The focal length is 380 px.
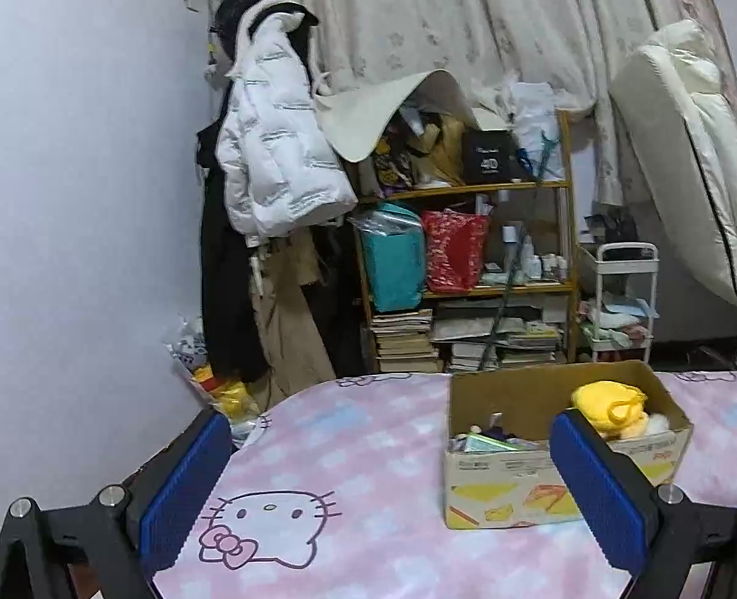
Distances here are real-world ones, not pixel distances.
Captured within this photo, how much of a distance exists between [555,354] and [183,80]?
1.683 meters

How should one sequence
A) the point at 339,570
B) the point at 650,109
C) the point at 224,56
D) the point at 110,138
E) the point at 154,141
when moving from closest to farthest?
the point at 339,570 → the point at 650,109 → the point at 110,138 → the point at 154,141 → the point at 224,56

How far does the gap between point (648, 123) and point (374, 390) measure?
1.023 m

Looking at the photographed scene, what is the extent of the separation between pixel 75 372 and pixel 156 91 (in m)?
0.958

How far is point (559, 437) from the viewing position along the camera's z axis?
97 millimetres

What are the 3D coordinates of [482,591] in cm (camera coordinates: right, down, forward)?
(9.5, 25.5, 25.1)

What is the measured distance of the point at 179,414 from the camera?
1.164m

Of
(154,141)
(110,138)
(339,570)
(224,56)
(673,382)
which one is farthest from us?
(224,56)

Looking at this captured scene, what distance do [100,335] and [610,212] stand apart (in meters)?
1.599

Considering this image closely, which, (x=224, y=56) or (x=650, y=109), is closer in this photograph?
(x=650, y=109)

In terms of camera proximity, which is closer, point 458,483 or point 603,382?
point 458,483

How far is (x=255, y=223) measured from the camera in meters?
0.952

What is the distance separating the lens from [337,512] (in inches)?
14.71

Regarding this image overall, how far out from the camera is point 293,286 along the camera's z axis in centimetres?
120.8

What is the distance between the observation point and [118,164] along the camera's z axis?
3.138 ft

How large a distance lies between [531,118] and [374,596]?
118.5cm

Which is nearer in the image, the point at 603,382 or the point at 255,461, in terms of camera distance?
the point at 603,382

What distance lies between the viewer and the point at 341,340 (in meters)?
1.339

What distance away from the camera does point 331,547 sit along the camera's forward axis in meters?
0.325

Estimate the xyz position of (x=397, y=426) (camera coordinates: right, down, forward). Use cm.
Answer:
(4.0, 18.2, 52.8)

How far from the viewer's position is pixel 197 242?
127.3 cm

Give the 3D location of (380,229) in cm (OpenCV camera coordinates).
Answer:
(3.4, -20.7, 112.0)

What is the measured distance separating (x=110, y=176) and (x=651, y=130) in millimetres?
1588
